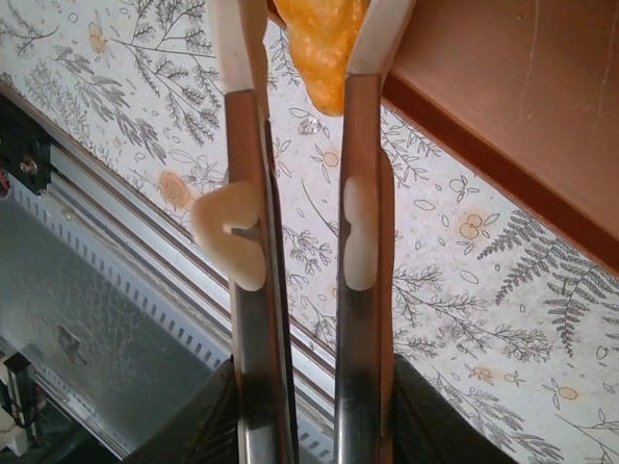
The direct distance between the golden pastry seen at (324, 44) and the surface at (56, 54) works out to 24.1cm.
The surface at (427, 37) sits 16.3cm from the camera.
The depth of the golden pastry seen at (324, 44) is 13.2cm.
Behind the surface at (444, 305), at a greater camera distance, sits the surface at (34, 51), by 6.6cm.
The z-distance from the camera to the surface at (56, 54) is 27.9cm.
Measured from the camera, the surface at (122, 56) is 25.1cm away.
